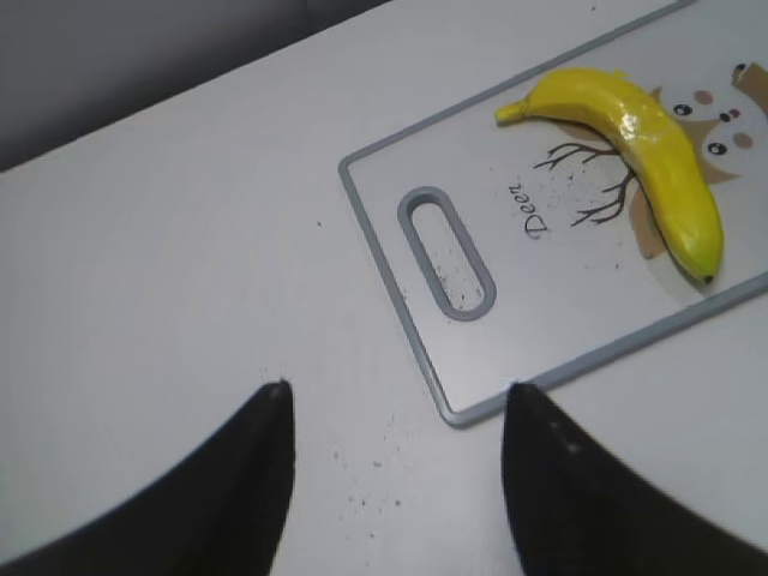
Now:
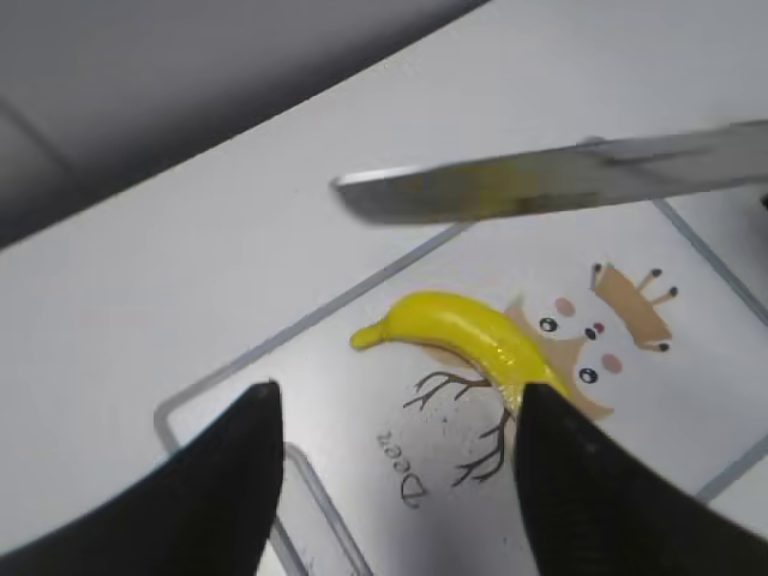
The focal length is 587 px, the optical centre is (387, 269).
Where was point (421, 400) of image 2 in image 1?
[551, 163]
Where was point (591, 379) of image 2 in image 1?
[719, 152]
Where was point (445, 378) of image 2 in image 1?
[576, 148]
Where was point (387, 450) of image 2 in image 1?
[516, 197]
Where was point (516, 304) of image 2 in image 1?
[655, 93]
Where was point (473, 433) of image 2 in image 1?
[596, 188]
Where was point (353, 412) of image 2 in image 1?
[491, 169]
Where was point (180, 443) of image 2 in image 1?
[354, 184]
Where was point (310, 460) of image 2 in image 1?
[451, 200]
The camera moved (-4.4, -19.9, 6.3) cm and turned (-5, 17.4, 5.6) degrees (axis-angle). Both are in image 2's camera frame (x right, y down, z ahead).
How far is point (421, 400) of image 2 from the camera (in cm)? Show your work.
In image 1: (551, 163)
Lens distortion: small
Corrected for the turn = (551, 163) rotated by (5, -17.4, -5.6) degrees = (357, 107)
Parallax in y = 107 − 400 = -293 px
Pixels from centre = 107 − 269 = -162 px
Depth = (focal length × move down − pixels from centre × move ahead) / parallax = (587 × (-19.9) − (-162) × 6.3) / (-293) = (-11681.3 − (-1020.6)) / (-293) = -10660.7 / (-293) = 36.4 cm
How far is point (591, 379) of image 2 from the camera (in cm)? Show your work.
In image 1: (719, 152)
Lens distortion: small
Corrected for the turn = (719, 152) rotated by (5, -17.4, -5.6) degrees = (504, 92)
Parallax in y = 92 − 379 = -287 px
Pixels from centre = 92 − 269 = -177 px
Depth = (focal length × move down − pixels from centre × move ahead) / parallax = (587 × (-19.9) − (-177) × 6.3) / (-287) = (-11681.3 − (-1115.1)) / (-287) = -10566.2 / (-287) = 36.8 cm
